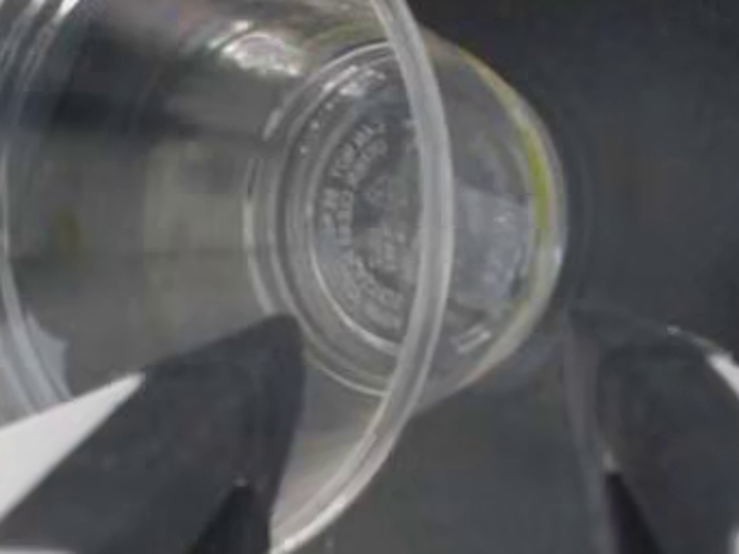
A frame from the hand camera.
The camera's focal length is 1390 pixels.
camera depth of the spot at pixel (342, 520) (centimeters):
23.7
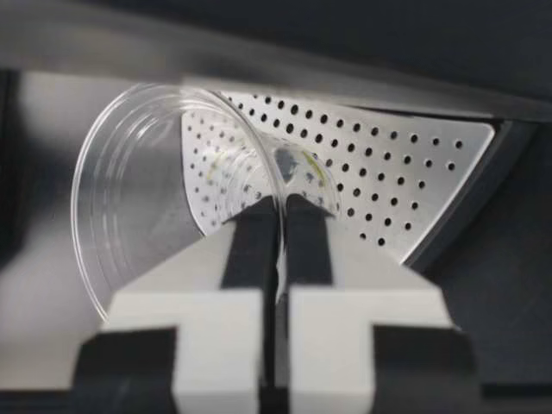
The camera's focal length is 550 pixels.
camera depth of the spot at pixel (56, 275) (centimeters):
47.5
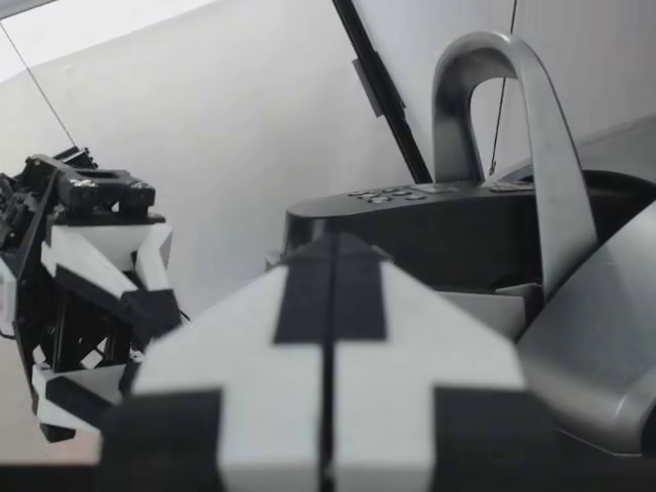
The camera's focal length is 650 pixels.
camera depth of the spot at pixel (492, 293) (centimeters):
26.3
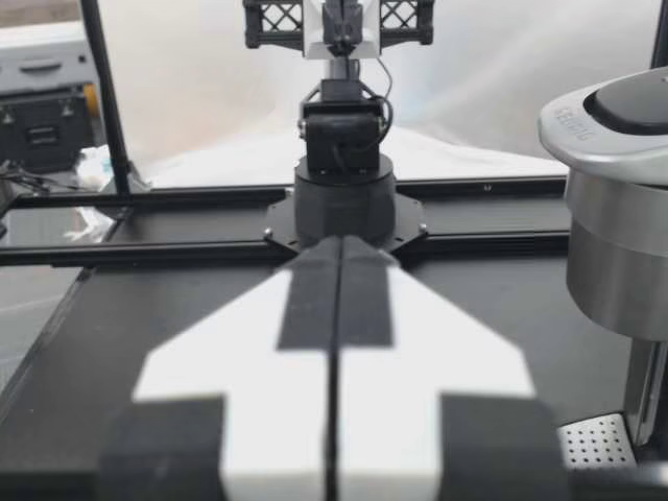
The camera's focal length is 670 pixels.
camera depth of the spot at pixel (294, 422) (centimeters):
6.5
